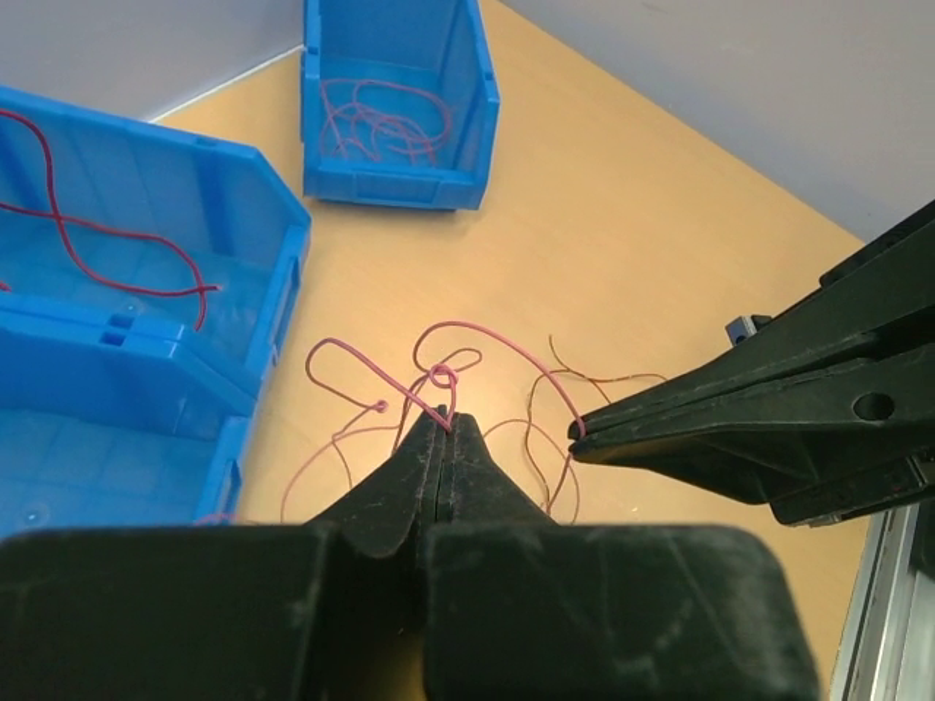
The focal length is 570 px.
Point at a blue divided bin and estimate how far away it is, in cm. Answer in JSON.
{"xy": [368, 47], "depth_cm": 59.0}
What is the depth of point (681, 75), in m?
0.693
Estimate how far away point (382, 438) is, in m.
0.413
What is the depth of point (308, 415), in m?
0.408
